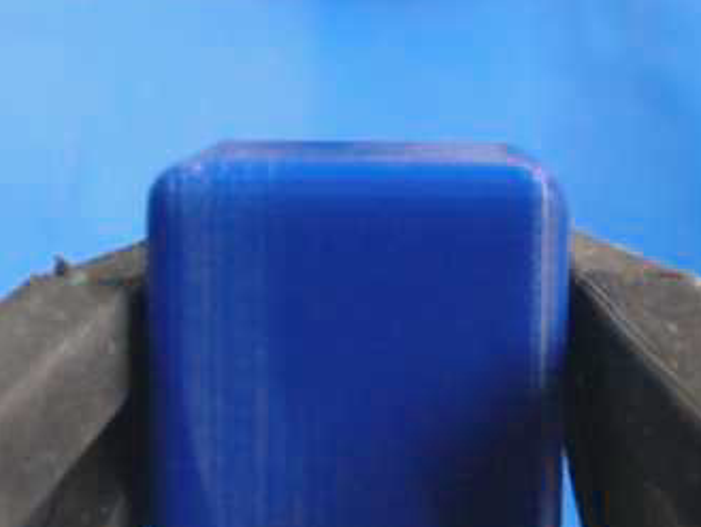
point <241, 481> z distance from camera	14 centimetres
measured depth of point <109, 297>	13 centimetres
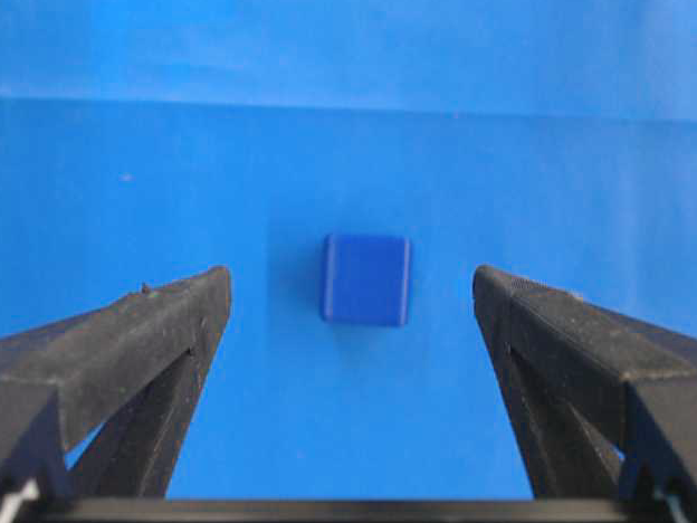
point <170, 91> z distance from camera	35 centimetres
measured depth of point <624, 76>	36 centimetres
